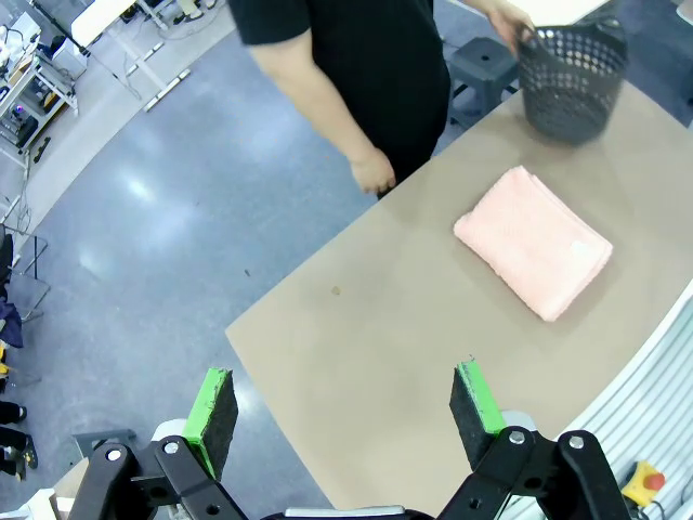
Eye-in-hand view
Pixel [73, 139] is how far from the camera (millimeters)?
Approximately 3110 mm
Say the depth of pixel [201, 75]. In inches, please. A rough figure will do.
Approximately 108 in
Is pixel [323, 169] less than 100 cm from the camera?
Nope
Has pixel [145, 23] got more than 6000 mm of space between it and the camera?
Nope
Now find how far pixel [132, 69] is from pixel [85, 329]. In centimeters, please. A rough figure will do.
Approximately 264 cm
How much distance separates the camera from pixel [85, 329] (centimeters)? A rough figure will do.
Approximately 215 cm
